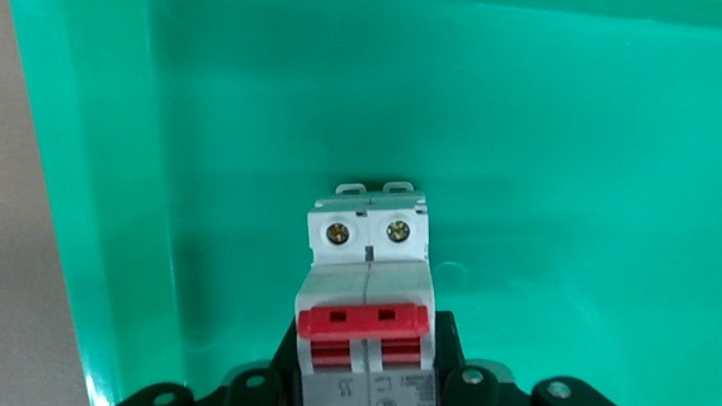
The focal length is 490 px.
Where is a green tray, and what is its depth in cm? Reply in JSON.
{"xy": [588, 93], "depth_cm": 16.4}
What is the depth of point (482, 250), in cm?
18.8
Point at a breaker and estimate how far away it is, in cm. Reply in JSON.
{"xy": [366, 298], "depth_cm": 12.5}
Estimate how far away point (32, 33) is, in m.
0.138
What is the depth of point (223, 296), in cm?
19.9
